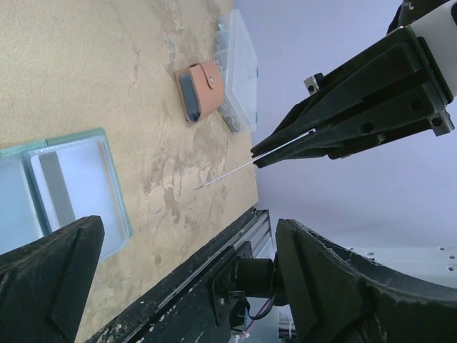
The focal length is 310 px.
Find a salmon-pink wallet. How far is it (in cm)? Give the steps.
Position in the image: (201, 90)
Opposite edges: (193, 64), (208, 114)
Span in the image = sqrt((208 - 193)**2 + (114 - 64)**2) = 52 px
Real span ~ 7.3 cm
Distance = focal length * real span / span in the image = 310 * 7.3 / 52 = 43.5 cm
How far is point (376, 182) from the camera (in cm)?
67.8
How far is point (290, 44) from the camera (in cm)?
72.1
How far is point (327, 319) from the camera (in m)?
0.090
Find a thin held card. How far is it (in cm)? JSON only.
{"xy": [233, 171], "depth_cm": 60.6}
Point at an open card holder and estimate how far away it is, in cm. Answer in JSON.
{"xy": [26, 200], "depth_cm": 19.1}
